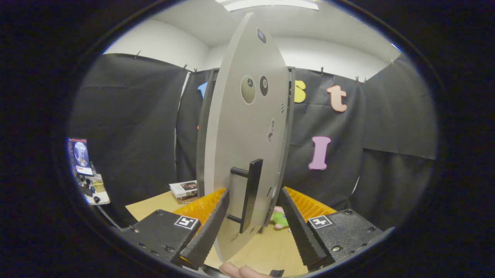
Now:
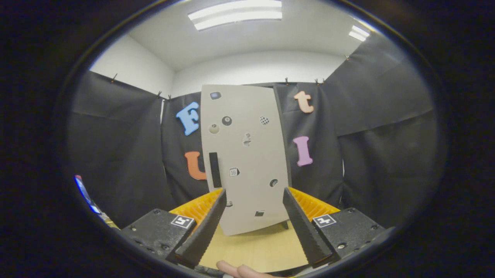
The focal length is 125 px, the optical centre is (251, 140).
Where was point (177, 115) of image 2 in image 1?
[199, 87]
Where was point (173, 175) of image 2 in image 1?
[182, 146]
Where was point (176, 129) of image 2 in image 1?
[196, 101]
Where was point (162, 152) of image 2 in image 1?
[176, 121]
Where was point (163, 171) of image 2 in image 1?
[172, 141]
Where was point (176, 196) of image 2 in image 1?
[180, 168]
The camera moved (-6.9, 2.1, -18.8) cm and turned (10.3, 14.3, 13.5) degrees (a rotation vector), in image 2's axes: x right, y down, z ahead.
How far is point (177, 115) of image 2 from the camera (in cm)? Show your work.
In image 1: (199, 87)
Lens distortion: too large to triangulate
Estimated depth ≈ 114.1 cm
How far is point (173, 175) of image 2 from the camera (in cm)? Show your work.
In image 1: (182, 146)
Lens distortion: too large to triangulate
Estimated depth ≈ 104.4 cm
